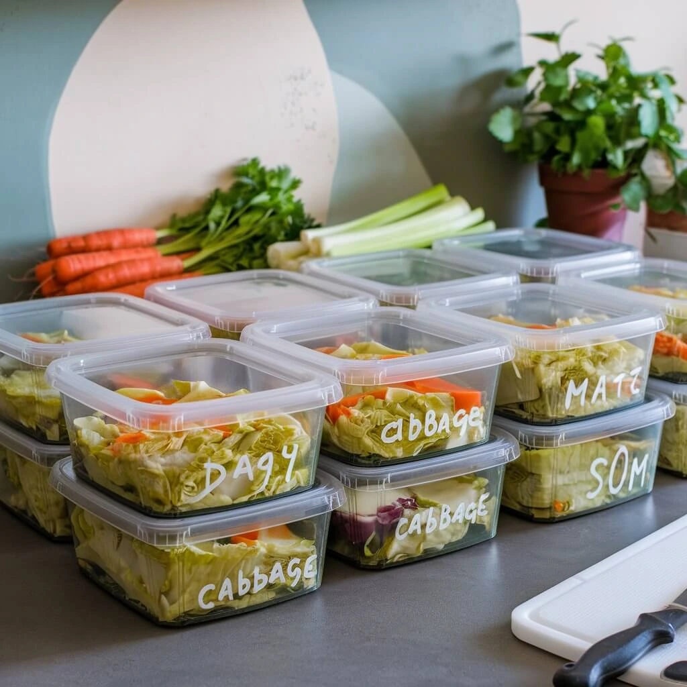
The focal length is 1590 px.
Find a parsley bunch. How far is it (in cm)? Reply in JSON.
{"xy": [241, 221], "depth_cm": 146.4}
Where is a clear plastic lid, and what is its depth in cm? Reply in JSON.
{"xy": [198, 524], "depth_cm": 104.1}
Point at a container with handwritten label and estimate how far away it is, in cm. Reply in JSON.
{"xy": [201, 551], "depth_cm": 104.7}
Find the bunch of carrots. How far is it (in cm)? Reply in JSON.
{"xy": [181, 240], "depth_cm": 146.5}
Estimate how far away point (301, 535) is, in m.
1.092
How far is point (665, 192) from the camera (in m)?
1.615
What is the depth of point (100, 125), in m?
1.422
